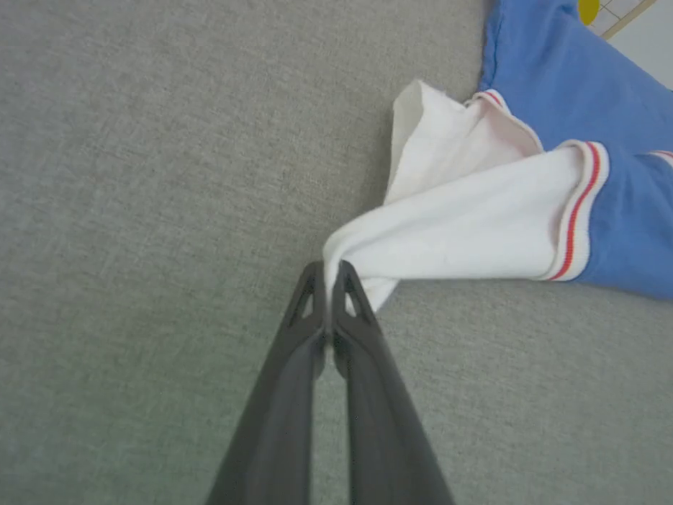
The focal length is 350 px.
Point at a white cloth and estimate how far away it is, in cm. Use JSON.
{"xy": [464, 222], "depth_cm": 12.8}
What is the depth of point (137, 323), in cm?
11.3
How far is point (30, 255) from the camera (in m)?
0.109
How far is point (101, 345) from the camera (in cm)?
10.9
